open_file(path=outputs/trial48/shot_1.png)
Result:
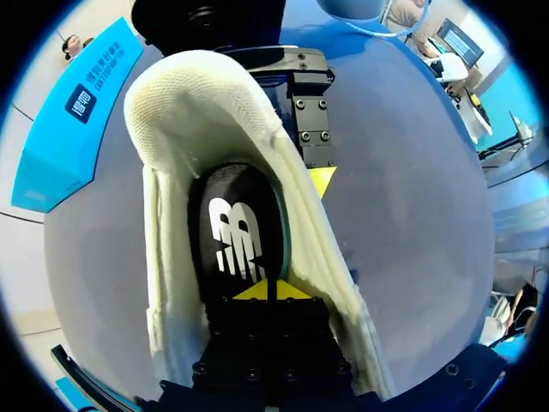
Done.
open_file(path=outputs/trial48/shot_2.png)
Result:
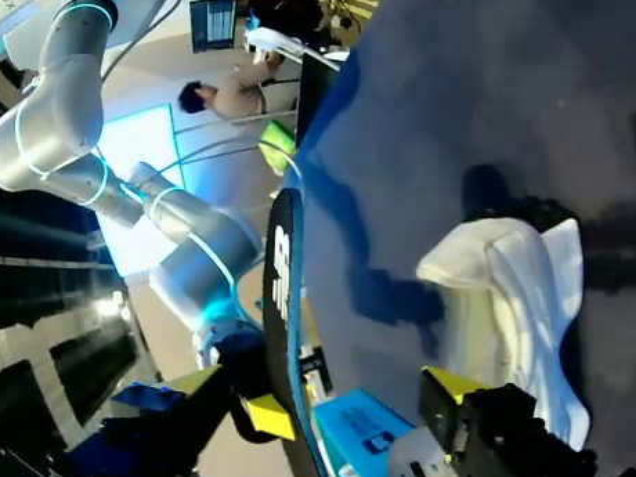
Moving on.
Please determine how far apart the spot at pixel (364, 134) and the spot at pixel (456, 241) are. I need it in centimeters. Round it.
30 cm.
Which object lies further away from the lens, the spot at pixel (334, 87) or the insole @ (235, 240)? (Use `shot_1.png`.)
The spot at pixel (334, 87).
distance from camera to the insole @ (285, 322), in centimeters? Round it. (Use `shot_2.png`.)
15 cm.
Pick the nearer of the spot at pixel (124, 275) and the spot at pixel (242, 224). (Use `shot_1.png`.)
The spot at pixel (242, 224).
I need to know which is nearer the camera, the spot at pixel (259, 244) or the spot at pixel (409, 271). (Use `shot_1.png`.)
The spot at pixel (259, 244).
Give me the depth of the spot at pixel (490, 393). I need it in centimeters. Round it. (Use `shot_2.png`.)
7 cm.
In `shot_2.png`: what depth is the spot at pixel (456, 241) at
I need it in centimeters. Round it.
16 cm.
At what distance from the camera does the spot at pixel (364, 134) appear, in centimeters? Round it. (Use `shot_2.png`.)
42 cm.
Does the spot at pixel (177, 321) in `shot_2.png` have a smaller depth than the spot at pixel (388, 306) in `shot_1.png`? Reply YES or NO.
NO.
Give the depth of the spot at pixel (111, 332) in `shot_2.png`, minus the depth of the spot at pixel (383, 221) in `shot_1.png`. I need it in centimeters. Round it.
538 cm.
